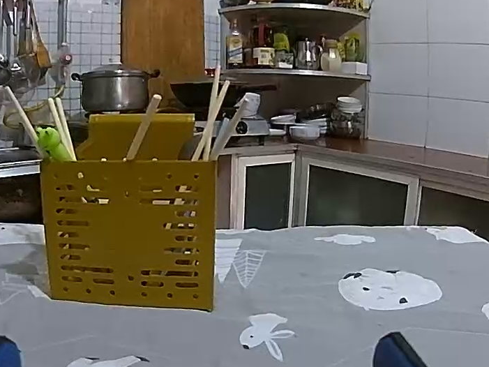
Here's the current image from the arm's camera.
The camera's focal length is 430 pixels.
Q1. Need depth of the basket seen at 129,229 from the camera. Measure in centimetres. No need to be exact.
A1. 36 centimetres

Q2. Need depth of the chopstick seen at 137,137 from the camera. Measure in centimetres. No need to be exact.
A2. 34 centimetres

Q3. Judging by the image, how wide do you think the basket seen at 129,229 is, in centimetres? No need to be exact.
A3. 15 centimetres

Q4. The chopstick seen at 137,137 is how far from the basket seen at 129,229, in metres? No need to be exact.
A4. 0.08 metres

